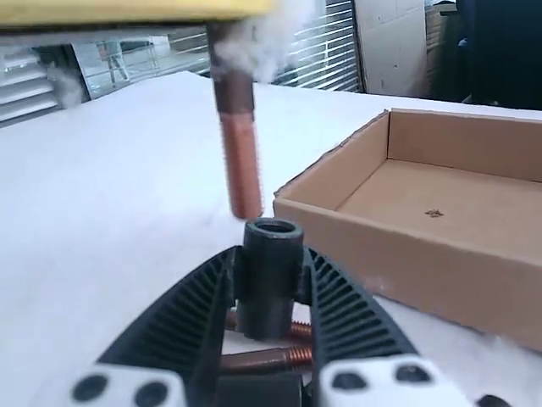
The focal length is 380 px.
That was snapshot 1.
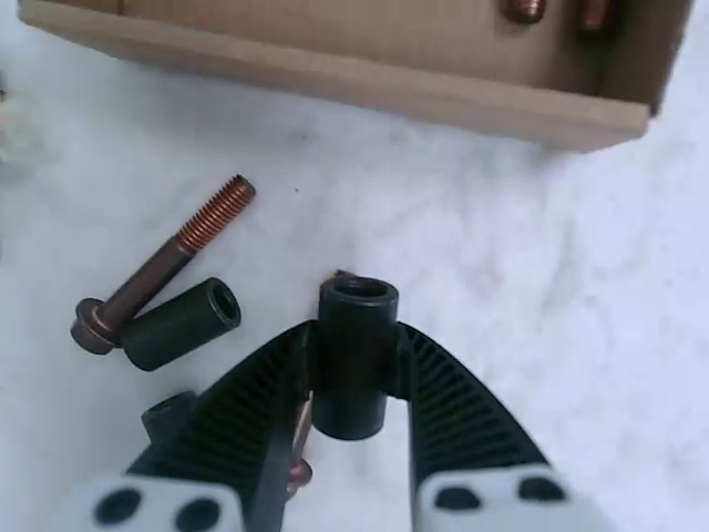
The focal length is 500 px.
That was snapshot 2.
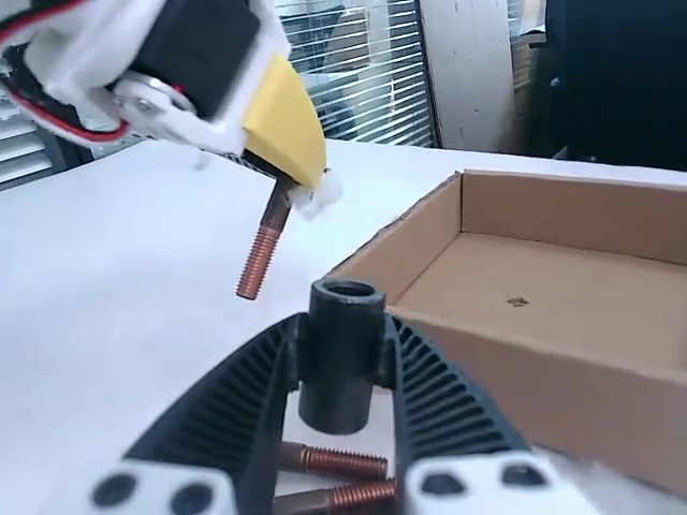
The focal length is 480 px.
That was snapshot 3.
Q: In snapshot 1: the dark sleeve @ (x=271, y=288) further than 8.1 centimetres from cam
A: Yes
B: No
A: A: Yes
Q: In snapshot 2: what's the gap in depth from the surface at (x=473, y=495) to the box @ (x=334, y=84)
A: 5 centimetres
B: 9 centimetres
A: A: 5 centimetres
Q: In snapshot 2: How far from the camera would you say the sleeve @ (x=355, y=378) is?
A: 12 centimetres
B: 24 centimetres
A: A: 12 centimetres
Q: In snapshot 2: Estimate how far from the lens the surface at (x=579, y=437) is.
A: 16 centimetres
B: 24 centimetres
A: A: 16 centimetres
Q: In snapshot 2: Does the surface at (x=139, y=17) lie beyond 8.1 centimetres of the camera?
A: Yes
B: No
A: A: Yes
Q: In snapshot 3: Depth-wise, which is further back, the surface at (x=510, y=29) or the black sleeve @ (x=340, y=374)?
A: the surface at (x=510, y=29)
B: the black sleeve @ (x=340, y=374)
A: A: the surface at (x=510, y=29)
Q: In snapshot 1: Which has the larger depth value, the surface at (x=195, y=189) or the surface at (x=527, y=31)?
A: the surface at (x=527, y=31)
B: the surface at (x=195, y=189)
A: A: the surface at (x=527, y=31)
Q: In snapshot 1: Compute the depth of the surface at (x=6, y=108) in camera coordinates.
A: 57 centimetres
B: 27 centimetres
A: A: 57 centimetres
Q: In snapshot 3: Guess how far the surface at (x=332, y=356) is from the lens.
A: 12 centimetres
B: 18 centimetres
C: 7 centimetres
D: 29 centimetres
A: A: 12 centimetres
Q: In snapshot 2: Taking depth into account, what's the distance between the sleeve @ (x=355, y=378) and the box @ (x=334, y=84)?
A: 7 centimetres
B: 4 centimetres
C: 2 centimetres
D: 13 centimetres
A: A: 7 centimetres
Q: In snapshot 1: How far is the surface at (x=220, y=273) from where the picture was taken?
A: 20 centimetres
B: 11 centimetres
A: B: 11 centimetres
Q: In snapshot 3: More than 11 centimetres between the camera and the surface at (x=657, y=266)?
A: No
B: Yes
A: B: Yes
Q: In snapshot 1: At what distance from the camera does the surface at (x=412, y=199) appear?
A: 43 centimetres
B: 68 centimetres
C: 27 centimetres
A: C: 27 centimetres
